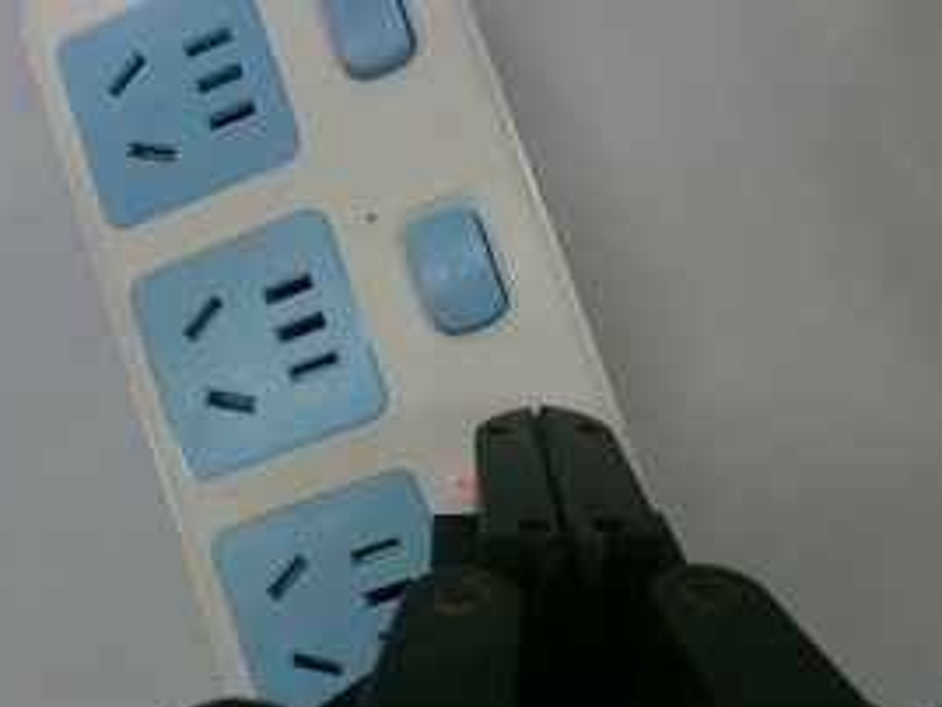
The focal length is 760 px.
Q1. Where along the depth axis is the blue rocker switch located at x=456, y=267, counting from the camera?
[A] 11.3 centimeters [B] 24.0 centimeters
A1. A

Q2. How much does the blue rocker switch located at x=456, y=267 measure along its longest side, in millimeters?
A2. 19 millimeters

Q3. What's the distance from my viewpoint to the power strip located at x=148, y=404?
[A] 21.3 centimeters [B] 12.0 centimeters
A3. B

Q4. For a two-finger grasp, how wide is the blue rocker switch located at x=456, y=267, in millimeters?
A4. 11 millimeters

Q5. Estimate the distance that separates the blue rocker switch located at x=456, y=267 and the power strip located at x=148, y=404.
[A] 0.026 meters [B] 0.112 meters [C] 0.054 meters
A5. C

